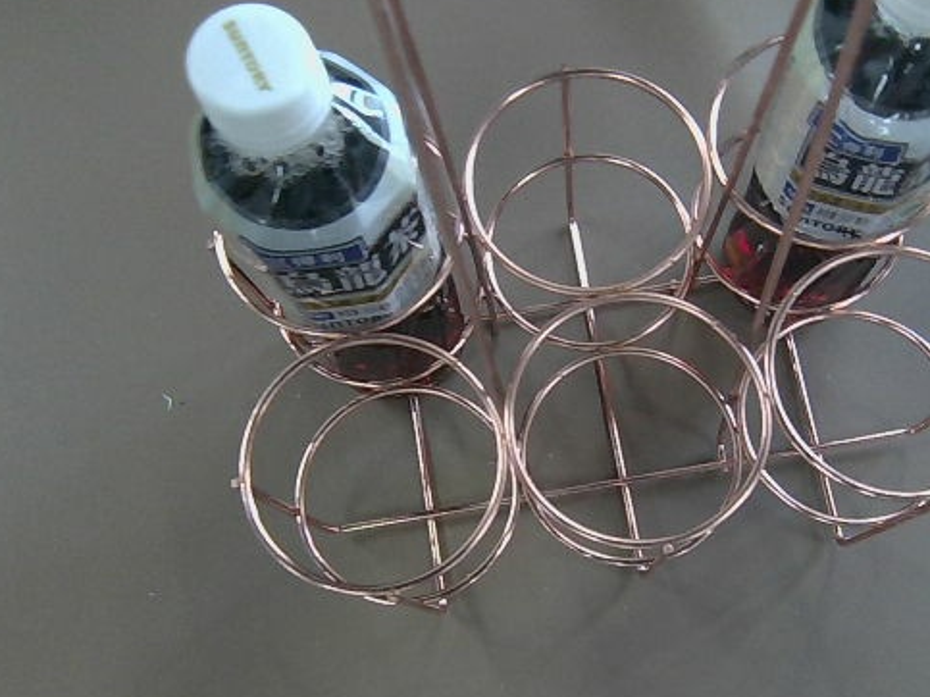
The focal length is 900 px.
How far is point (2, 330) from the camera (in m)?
0.427
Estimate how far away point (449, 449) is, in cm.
40.8
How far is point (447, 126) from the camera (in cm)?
44.7
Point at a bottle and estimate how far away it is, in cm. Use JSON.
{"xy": [303, 154], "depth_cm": 22.8}
